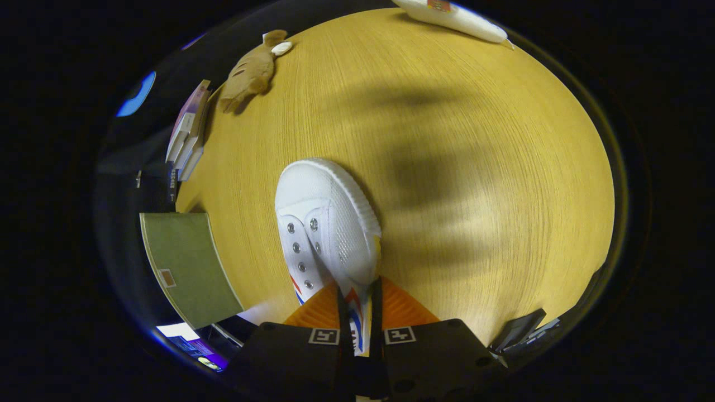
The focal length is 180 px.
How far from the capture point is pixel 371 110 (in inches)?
6.05

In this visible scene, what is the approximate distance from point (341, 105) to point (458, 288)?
9.28 inches

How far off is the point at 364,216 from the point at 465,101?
14.8cm

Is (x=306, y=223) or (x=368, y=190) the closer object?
(x=306, y=223)

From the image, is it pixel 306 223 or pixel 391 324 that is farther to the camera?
pixel 306 223

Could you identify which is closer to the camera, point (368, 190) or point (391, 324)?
point (391, 324)

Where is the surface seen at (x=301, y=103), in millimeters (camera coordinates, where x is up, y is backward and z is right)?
(151, -186, -76)

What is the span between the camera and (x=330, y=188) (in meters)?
0.126

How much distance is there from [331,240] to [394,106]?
14.5 centimetres

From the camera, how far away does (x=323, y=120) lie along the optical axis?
0.573 ft

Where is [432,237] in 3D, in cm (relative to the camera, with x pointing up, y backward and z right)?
(-2.8, -14.1, 5.8)

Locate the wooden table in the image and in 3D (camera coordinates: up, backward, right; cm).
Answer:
(475, 167), at (3.7, -12.4, 9.1)

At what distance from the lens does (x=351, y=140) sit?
16.3cm

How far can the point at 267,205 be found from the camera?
0.703 ft

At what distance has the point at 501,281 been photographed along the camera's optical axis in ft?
0.381

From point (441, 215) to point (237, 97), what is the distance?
36.6cm

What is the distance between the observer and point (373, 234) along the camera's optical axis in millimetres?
127

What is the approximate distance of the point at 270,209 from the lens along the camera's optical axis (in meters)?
0.212
